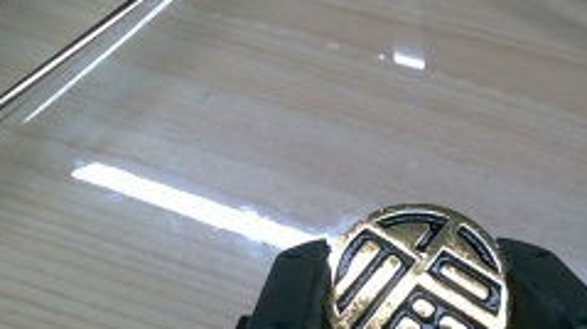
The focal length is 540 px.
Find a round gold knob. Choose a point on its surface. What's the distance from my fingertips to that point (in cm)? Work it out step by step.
Where the fingertips would meet: pixel (409, 274), depth ≈ 11.2 cm
Round gold knob: pixel (416, 310), depth ≈ 8.0 cm
Ahead = object depth - fingertip depth = 8.0 - 11.2 = -3.2 cm
Right of the fingertips ≈ -0.2 cm
Down from the fingertips ≈ 0.4 cm
Straight-line distance = sqrt(ahead^2 + right^2 + down^2) = sqrt((-3.2)^2 + (-0.2)^2 + 0.4^2) = 3.2 cm
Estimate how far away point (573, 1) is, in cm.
17.6
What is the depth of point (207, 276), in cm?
13.8
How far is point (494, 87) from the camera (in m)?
0.16
